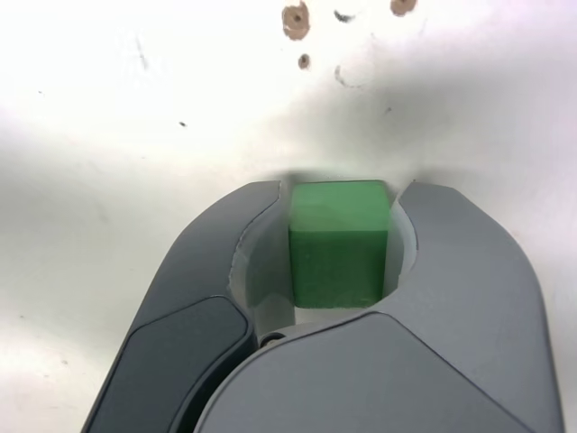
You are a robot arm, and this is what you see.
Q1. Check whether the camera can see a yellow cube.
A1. No.

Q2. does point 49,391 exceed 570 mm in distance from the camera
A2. No.

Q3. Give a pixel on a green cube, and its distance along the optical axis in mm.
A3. 338,246, 120 mm

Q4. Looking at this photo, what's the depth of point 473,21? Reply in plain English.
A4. In this image, the depth of point 473,21 is roughly 128 mm.

